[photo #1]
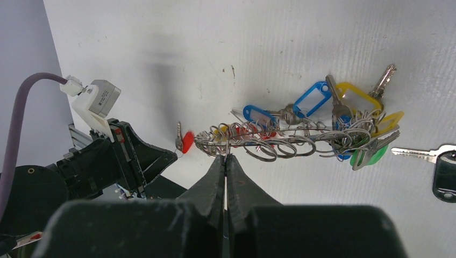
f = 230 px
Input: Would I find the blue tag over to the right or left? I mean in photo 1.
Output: right
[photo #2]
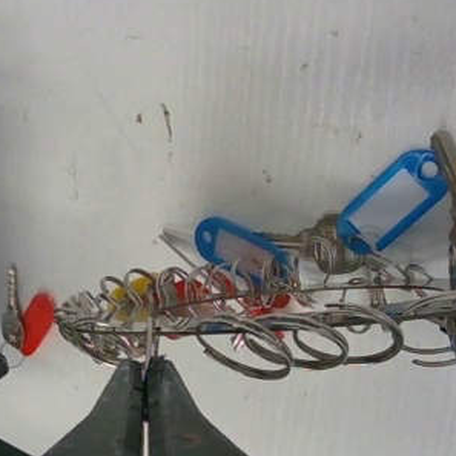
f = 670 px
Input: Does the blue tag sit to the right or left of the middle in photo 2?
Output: right
